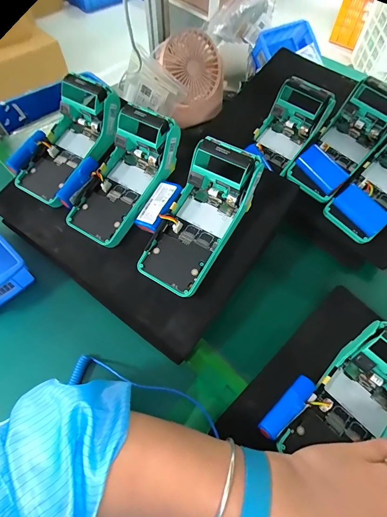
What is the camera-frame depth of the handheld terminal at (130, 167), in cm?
35.1
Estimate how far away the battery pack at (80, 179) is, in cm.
35.1
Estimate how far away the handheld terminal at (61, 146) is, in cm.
37.8
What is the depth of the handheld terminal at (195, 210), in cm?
32.4
